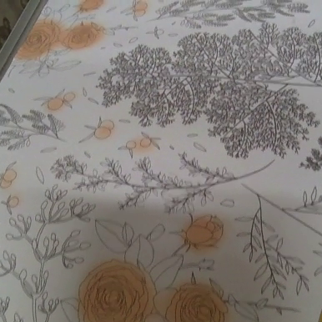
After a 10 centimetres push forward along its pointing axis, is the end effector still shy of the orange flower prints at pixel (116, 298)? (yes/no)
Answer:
no
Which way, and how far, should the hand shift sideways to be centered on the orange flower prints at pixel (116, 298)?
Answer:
left: 1.9 centimetres
